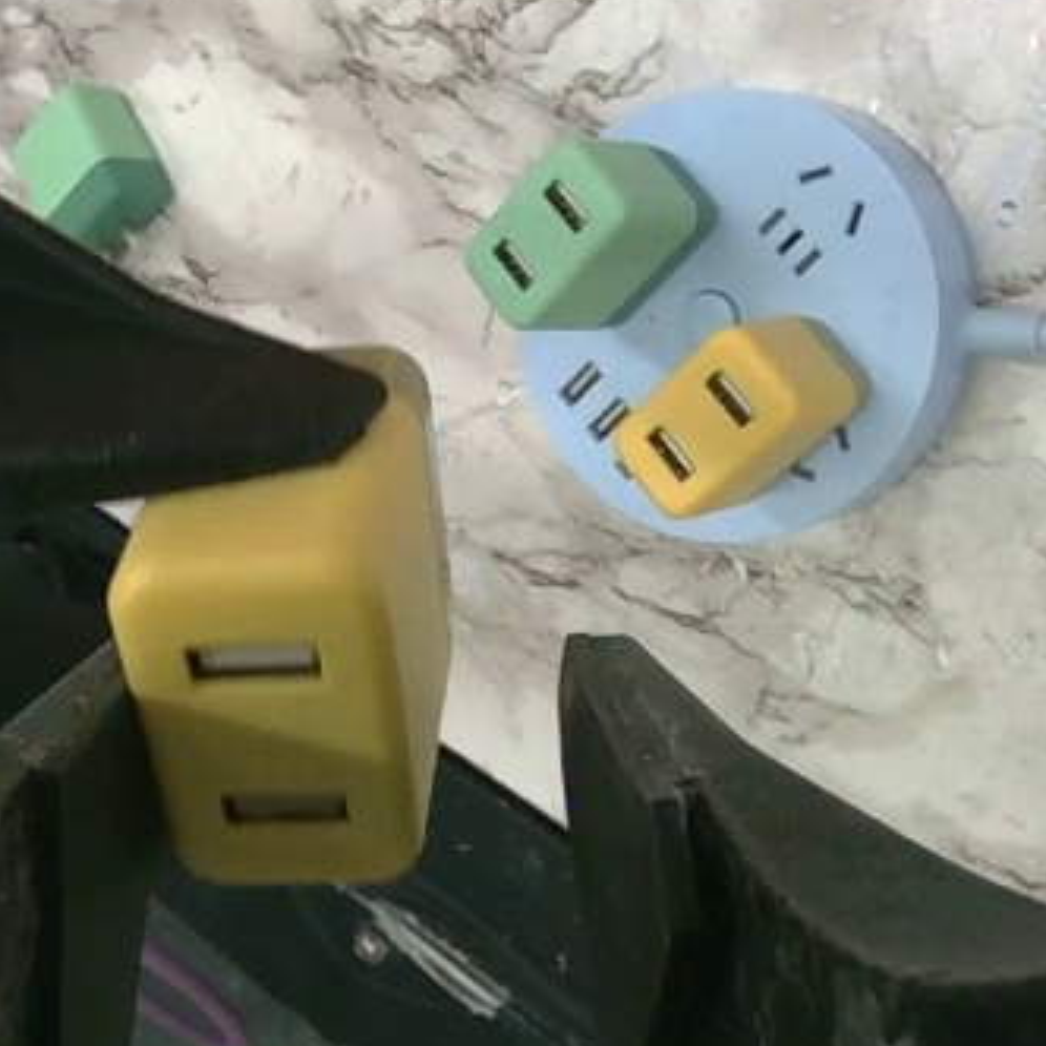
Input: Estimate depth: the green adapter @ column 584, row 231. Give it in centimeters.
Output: I'd say 28.9 centimeters.
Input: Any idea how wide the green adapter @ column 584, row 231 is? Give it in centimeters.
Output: 5.2 centimeters wide.
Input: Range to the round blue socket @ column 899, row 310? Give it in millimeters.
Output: About 299 millimeters.
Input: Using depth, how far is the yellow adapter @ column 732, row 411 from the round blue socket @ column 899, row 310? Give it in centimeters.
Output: The distance is about 5.0 centimeters.
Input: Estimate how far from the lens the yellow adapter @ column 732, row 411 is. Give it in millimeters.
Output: That's 281 millimeters.
